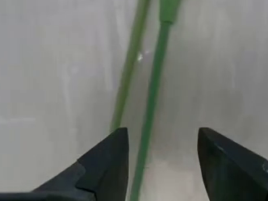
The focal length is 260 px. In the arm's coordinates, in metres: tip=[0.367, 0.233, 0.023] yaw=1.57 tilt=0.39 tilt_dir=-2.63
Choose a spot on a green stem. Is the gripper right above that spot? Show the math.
Green stem: at (152, 85)
Going straight down, the gripper lands at: (166, 136)
Error right in the picture ≈ -0.006 m
Error up in the picture ≈ 0.023 m
Picture right, in the arm's axes = (cos(yaw), sin(yaw)) = (cos(1.57), sin(1.57)) = (0.001, 1.000)
Picture up, in the arm's axes = (-sin(yaw), cos(yaw)) = (-1.000, 0.001)
Move = error right * picture right + error up * picture up = -0.006 * (0.001, 1.000) + 0.023 * (-1.000, 0.001) = (-0.023, -0.006) m
Target = tip + move = (0.367, 0.233) + (-0.023, -0.006) = (0.344, 0.227) m
Length of the move = sqrt((-0.023)^2 + (-0.006)^2) = 0.024 m
Lined up (within 0.02 m)? 0.024 >= 0.02, so no
